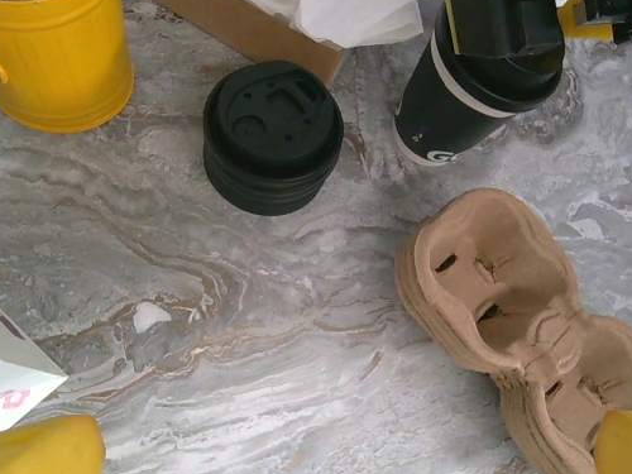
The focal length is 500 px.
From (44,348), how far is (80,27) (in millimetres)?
179

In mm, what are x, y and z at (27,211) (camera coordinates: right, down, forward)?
(-180, -16, 316)

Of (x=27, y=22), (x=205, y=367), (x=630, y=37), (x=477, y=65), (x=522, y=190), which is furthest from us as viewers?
(x=522, y=190)

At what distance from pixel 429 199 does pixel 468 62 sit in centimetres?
12.6

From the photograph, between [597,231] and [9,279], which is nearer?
[9,279]

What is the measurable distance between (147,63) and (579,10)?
0.288m

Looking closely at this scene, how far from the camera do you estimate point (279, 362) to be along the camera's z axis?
0.322 metres

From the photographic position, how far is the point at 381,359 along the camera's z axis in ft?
1.109

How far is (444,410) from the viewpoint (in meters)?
0.337

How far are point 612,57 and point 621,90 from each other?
40mm

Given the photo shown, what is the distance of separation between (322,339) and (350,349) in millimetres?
21

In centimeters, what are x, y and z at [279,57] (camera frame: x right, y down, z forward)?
(-2.6, -13.3, 37.3)

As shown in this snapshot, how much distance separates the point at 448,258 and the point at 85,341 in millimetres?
240

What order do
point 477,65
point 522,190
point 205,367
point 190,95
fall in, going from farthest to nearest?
point 522,190, point 190,95, point 205,367, point 477,65

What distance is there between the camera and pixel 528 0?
0.217 metres

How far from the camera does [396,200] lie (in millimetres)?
383

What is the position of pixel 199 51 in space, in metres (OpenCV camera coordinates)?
(-0.088, -0.141, 0.385)

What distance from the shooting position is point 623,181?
0.451 metres

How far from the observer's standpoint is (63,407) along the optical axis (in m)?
0.284

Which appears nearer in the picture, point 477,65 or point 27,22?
point 27,22

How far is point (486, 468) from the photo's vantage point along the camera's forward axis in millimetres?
330

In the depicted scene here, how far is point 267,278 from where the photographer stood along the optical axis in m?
0.338

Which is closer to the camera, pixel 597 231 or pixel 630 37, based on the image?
pixel 630 37
